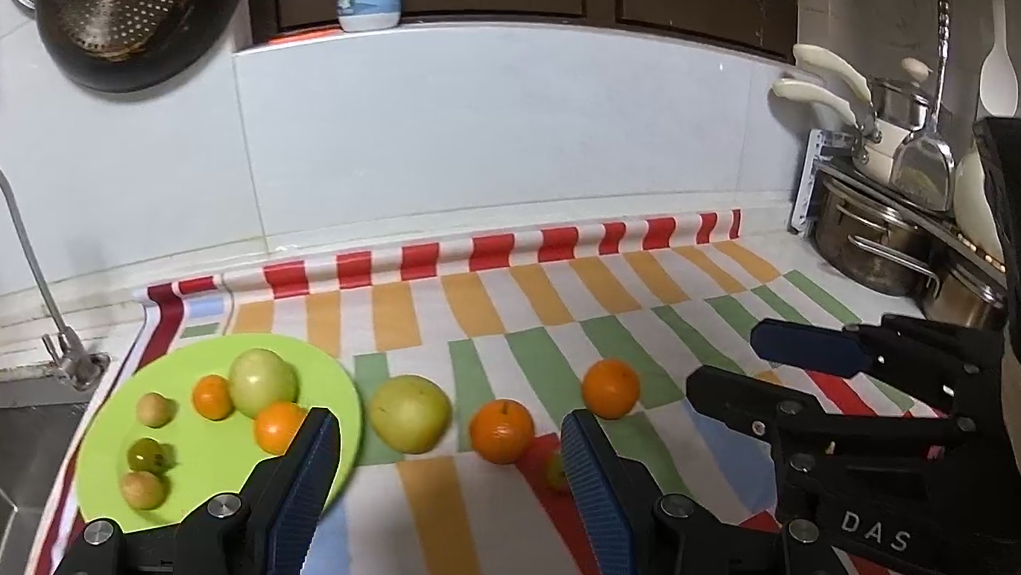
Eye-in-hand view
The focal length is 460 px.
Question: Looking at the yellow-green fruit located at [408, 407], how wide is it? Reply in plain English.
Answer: Around 4.8 centimeters across.

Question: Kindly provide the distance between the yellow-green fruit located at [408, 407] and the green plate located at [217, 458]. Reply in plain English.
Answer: Just about 14.1 centimeters.

